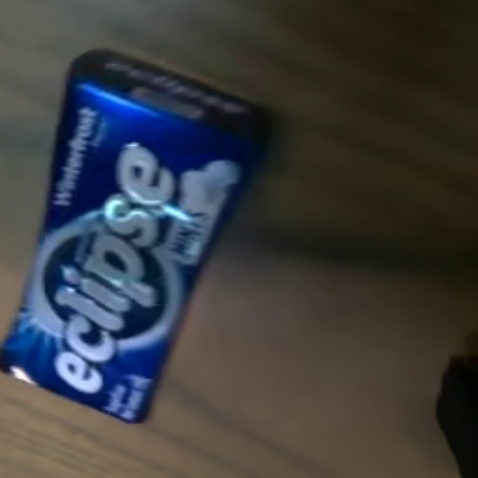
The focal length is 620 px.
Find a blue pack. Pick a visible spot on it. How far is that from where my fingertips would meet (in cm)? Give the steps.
Where the fingertips would meet: pixel (163, 355), depth ≈ 9.9 cm
Blue pack: pixel (158, 150), depth ≈ 11.3 cm
Ahead = object depth − fingertip depth = 11.3 − 9.9 = 1.4 cm
Right of the fingertips ≈ -0.1 cm
Down from the fingertips ≈ -3.4 cm
Distance = √(ahead² + right² + down²) = √(1.4² + (-0.1)² + (-3.4)²) = 3.7 cm
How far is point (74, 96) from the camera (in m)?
0.114
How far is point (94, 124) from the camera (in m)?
0.114
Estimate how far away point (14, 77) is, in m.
0.136
